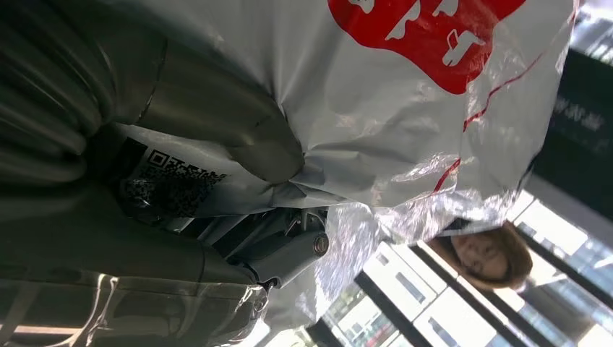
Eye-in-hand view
Where along the depth axis is the spot at (577,56), counting from the camera? I need it in cm.
roughly 31.8 cm

